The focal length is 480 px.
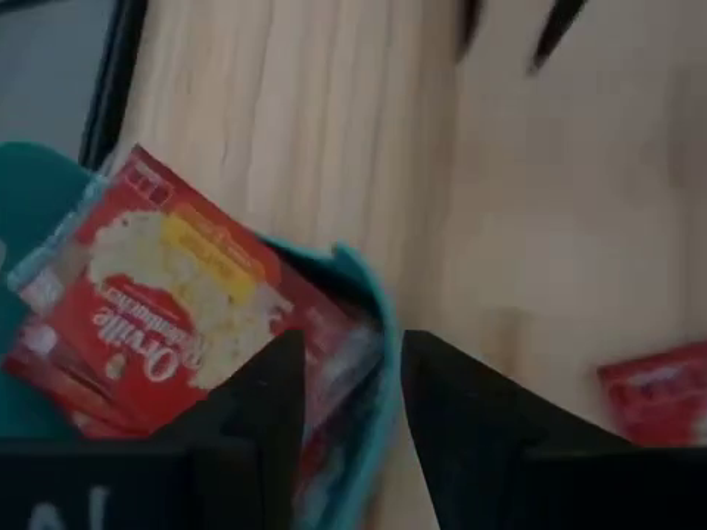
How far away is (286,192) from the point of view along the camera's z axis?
320mm

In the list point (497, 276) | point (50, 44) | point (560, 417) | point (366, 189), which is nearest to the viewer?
point (560, 417)

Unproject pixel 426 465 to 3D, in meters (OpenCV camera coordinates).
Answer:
(0.014, 0.038, 0.091)

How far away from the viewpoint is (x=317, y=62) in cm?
33.9

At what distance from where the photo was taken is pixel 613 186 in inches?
10.39

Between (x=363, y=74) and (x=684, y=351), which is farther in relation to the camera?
(x=363, y=74)

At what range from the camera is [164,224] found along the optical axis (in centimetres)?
23.8

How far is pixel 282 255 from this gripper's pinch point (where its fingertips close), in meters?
0.126

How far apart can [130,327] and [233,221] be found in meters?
0.073

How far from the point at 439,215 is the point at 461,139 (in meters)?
0.050

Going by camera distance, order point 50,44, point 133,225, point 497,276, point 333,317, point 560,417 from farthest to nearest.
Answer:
point 50,44, point 497,276, point 133,225, point 333,317, point 560,417

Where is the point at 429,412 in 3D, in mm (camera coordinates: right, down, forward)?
(14, 27, 88)

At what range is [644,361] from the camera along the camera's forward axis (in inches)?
9.01

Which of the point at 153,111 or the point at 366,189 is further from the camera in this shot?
the point at 153,111

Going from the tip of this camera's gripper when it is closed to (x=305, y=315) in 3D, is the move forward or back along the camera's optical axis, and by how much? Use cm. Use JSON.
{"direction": "forward", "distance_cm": 10.3}

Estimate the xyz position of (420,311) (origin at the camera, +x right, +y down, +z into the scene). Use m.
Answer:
(0.038, 0.027, 0.276)

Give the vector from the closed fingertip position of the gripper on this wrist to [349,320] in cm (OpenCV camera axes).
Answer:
(-0.4, 0.4, 10.1)

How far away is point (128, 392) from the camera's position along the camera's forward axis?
0.726 feet

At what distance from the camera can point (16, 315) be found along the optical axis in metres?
0.293

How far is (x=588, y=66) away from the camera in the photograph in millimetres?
283

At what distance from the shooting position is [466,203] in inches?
11.18

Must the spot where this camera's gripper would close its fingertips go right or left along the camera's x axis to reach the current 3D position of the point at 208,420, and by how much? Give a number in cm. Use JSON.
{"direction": "left", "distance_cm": 2.1}

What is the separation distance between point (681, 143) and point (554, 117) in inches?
2.49

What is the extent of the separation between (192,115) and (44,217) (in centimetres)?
13.2

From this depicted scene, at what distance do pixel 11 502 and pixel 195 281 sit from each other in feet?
0.660
